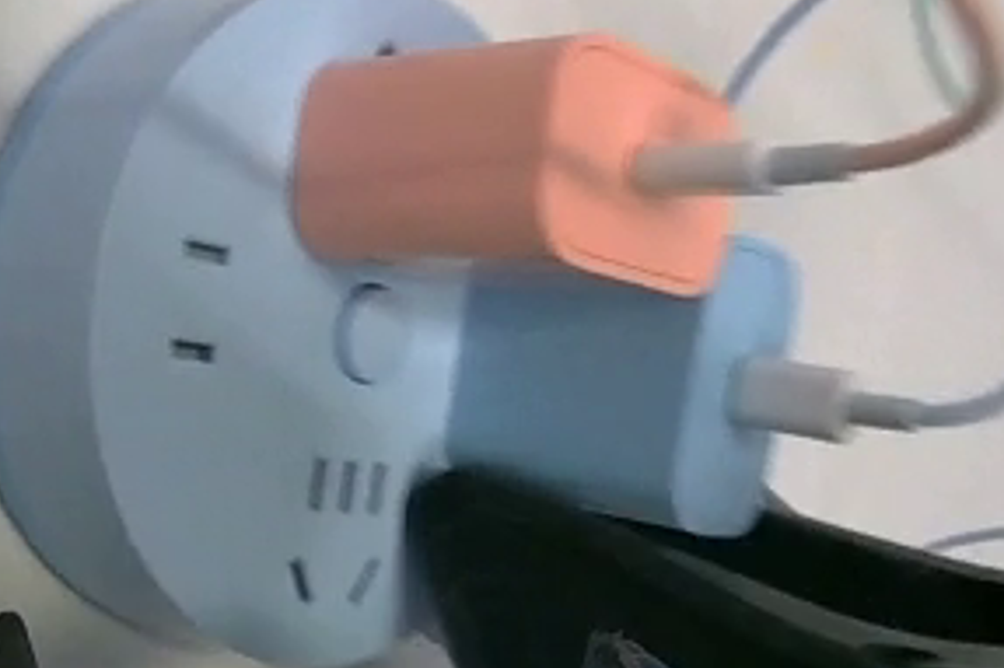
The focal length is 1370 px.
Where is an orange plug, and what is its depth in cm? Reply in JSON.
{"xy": [484, 155], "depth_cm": 15.9}
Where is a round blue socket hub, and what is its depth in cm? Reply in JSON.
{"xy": [211, 410], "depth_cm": 18.0}
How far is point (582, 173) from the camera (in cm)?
16.0
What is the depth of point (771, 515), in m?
0.218
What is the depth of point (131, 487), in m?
0.174
